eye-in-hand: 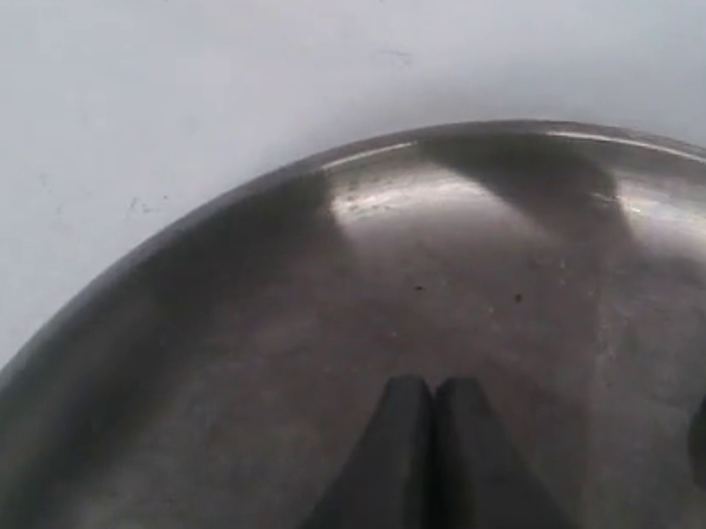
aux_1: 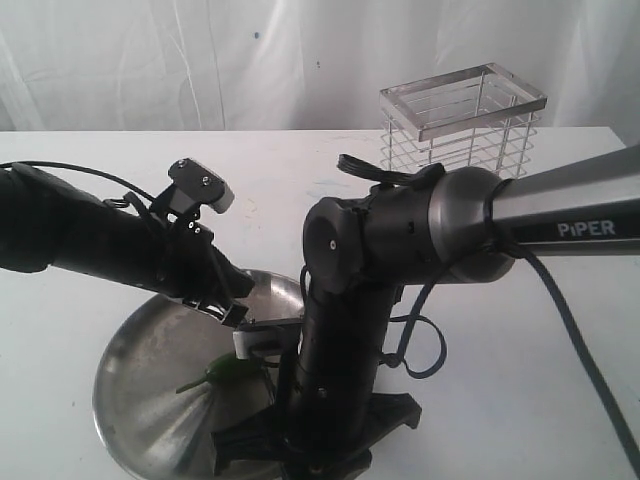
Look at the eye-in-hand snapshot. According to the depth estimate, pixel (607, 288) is 19.5 cm from the camera.
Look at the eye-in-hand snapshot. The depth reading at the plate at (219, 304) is 19.5 cm.
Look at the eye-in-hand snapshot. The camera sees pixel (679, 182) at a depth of 20.5 cm.
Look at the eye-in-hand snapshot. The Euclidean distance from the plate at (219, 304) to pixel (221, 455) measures 3.3 cm.
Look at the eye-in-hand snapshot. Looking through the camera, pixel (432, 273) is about 19.8 cm away.
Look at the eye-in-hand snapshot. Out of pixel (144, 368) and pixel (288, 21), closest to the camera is pixel (144, 368).
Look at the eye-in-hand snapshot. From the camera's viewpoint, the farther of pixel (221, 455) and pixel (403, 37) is pixel (403, 37).
